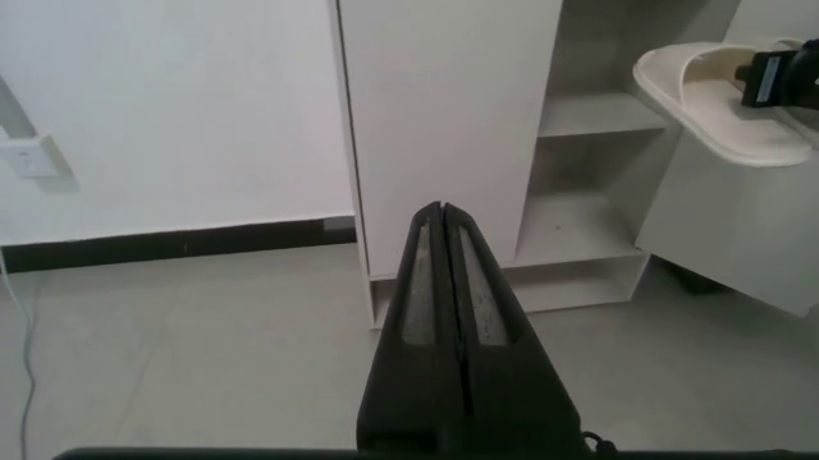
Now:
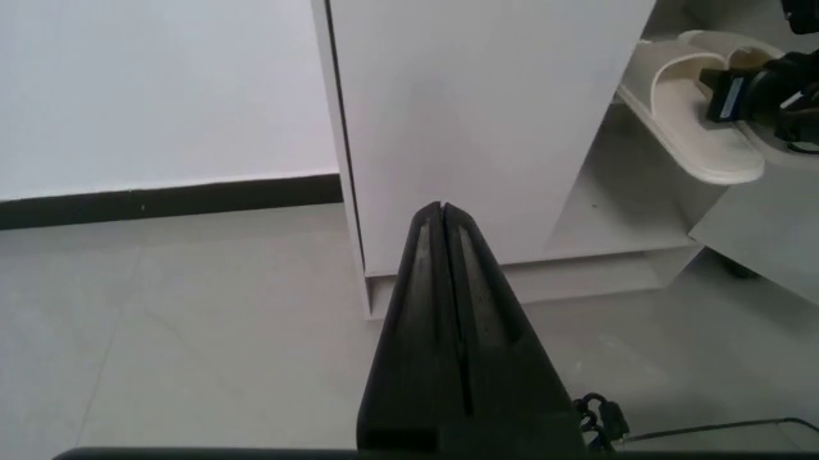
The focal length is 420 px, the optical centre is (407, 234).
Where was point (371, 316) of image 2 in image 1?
[375, 325]
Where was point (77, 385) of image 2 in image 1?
[125, 385]
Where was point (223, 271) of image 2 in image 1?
[251, 295]
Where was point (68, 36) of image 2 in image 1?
[156, 110]
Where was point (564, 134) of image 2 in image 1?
[512, 155]
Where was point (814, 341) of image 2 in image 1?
[760, 341]
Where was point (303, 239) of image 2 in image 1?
[319, 270]
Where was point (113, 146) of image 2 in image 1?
[172, 193]
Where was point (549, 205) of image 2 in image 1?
[511, 215]
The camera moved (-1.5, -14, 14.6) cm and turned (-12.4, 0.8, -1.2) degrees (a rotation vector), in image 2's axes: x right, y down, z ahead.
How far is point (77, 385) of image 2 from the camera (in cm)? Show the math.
Match in image 1: (125, 385)
Lens distortion: small
Corrected for the turn = (125, 385) rotated by (12.4, -0.8, 1.2) degrees = (129, 284)
Shift in y = 284 - 385 = -101 px
Pixels from centre = 284 - 234 = 50 px
Depth = (focal length · move down - pixels from centre · move ahead) / shift = (420 · (-14) - 50 · 14.6) / (-101) = (-5880 - 730) / (-101) = -6610 / (-101) = 65.4 cm
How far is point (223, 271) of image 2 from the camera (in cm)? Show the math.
Match in image 1: (251, 295)
Lens distortion: small
Corrected for the turn = (251, 295) rotated by (12.4, -0.8, 1.2) degrees = (245, 200)
Shift in y = 200 - 271 = -71 px
Pixels from centre = 200 - 234 = -34 px
Depth = (focal length · move down - pixels from centre · move ahead) / shift = (420 · (-14) - (-34) · 14.6) / (-71) = (-5880 - (-496.4)) / (-71) = -5383.6 / (-71) = 75.8 cm
